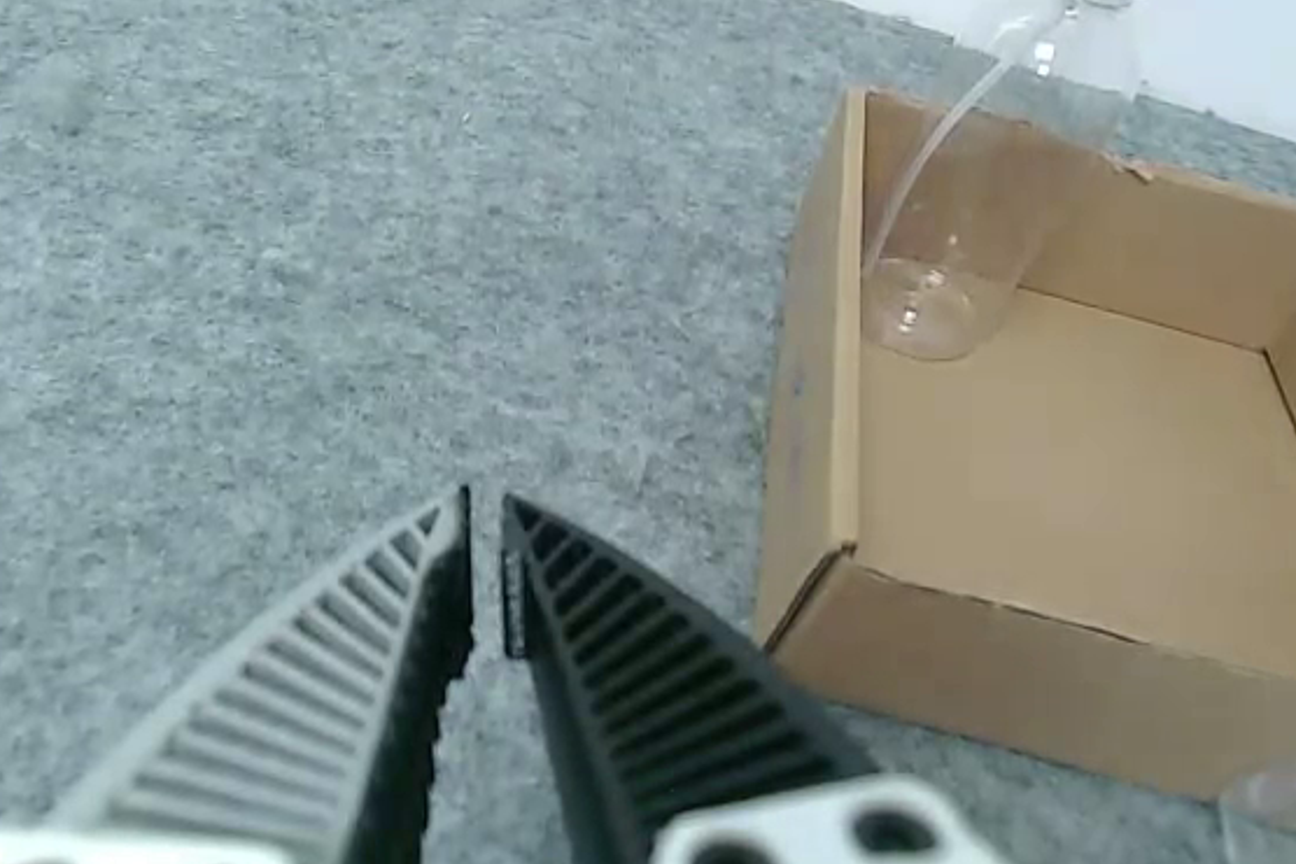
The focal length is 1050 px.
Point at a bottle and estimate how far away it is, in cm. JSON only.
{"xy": [1043, 75], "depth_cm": 26.8}
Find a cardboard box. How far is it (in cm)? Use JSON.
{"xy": [1047, 543], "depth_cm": 29.0}
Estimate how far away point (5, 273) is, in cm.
27.7
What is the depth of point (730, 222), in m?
0.348
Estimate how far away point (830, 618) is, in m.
0.213
